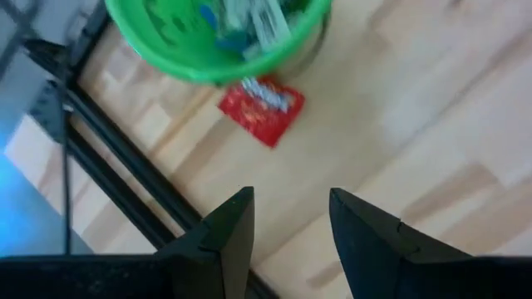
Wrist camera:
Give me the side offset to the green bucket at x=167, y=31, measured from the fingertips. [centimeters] Left: 9.4 centimeters
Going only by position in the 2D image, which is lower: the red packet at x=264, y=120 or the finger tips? The finger tips
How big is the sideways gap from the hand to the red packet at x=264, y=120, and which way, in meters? Left: 0.015 meters
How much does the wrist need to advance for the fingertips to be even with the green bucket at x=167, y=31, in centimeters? 14.5 centimeters
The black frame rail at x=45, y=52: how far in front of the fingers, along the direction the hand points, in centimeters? 26.4 centimeters
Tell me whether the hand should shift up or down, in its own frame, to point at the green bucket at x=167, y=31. Up
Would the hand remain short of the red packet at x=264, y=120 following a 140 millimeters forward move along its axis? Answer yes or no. Yes
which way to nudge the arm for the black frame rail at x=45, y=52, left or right Left
